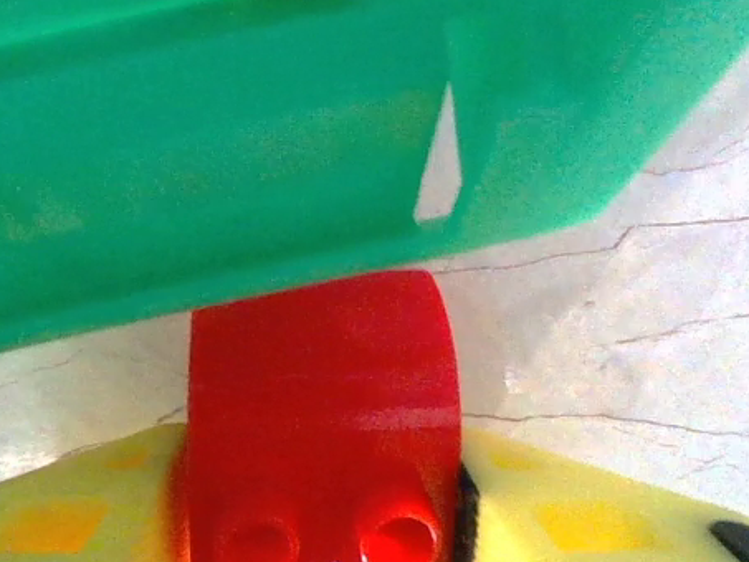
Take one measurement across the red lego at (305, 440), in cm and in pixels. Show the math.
Actual size ≈ 3.1 cm
Edge pixels: (189, 440), (458, 440)
Size in pixels = 458 - 189 = 269 px
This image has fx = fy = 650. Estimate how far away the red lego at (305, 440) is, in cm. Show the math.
Depth = focal length * actual size / size in pixels = 650 * 3.1 / 269 = 7.5 cm
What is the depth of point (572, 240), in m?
0.090
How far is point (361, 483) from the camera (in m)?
0.074
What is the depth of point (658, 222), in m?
0.091
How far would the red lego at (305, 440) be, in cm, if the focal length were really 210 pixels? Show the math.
Depth = focal length * actual size / size in pixels = 210 * 3.1 / 269 = 2.4 cm
